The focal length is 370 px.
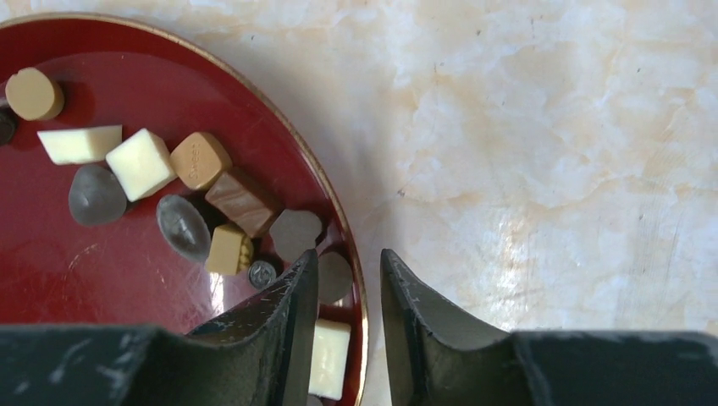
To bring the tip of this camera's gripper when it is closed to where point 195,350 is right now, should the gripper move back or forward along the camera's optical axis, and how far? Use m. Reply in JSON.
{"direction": "back", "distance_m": 0.110}

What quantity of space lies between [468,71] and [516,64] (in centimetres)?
2.2

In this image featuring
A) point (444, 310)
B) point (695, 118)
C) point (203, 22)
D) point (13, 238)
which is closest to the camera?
point (444, 310)

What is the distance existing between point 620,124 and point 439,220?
3.70 inches

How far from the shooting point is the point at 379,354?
0.646ft

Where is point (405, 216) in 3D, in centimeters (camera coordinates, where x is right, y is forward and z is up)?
(2.3, 18.7, -0.6)

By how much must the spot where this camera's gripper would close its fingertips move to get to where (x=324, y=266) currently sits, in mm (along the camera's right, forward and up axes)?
(-13, 26, -8)

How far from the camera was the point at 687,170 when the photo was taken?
0.167 meters

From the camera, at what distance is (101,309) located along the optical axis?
0.706ft

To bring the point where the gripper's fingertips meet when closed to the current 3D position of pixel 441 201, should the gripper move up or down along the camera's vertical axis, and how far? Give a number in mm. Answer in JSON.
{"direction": "up", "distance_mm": 22}

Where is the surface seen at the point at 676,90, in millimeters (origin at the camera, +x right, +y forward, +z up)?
(143, 164, 52)

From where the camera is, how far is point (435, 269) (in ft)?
0.616

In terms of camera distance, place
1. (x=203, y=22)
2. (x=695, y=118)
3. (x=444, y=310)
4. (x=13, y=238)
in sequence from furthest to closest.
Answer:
(x=13, y=238), (x=203, y=22), (x=695, y=118), (x=444, y=310)

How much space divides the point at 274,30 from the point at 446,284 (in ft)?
0.514

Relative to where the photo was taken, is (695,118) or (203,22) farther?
(203,22)

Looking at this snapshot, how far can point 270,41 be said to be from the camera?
187 mm

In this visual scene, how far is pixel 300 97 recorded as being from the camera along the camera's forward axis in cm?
18.8

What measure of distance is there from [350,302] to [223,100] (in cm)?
12.3

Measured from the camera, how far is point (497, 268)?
18.3 centimetres

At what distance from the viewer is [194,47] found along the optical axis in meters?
0.167

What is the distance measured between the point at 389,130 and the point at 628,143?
112 millimetres

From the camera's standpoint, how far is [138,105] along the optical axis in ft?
0.647

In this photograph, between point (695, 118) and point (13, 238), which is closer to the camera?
point (695, 118)

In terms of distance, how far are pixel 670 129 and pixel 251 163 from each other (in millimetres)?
201

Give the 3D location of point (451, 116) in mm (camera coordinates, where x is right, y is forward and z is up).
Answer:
(45, 179, 44)

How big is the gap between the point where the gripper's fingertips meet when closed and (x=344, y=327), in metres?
0.049

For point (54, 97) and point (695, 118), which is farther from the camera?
point (54, 97)
